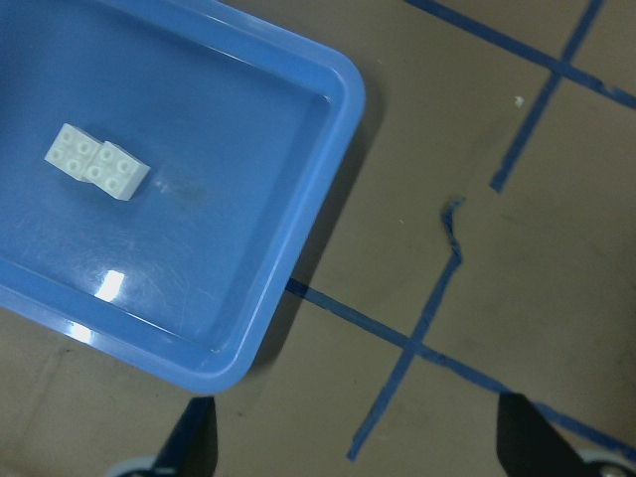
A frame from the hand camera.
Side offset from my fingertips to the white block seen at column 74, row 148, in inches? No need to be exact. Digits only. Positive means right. -8
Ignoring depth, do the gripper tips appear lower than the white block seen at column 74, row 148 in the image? yes
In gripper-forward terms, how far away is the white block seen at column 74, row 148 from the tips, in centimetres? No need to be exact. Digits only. 20
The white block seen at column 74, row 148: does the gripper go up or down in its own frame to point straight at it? up
